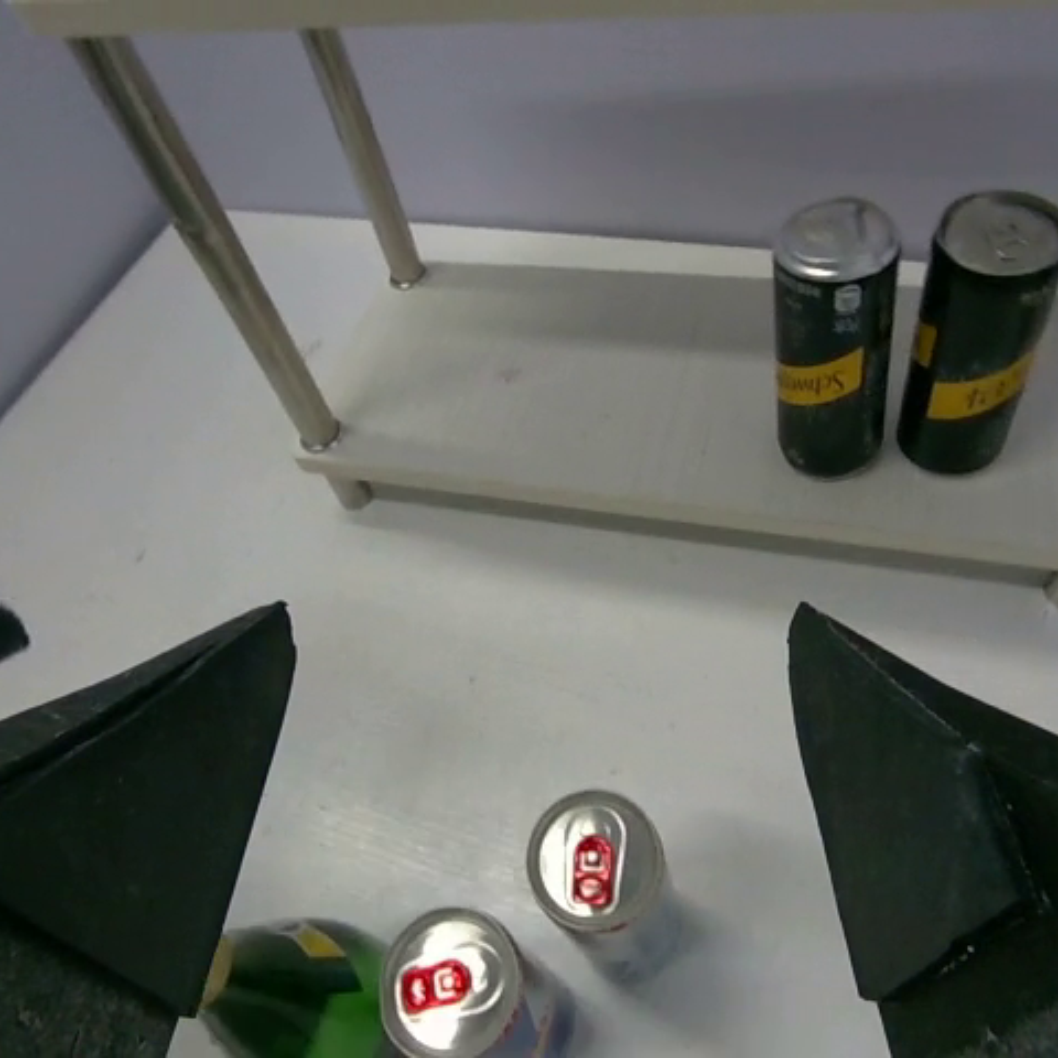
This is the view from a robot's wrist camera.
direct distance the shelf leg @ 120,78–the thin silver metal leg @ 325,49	16.5 centimeters.
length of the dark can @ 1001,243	14.6 centimeters.
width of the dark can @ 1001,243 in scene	5.3 centimeters.
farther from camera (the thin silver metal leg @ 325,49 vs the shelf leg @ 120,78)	The thin silver metal leg.
